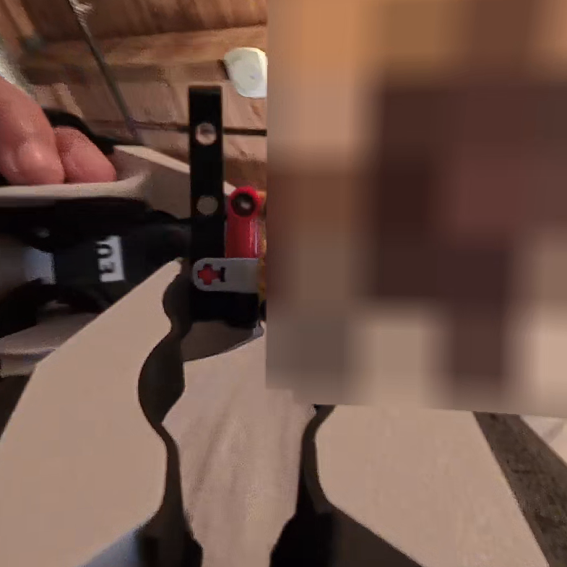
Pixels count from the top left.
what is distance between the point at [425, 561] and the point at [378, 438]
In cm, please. About 1.9 cm.
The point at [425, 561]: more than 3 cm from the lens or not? Yes
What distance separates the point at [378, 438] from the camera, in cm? That's 8.2 cm.
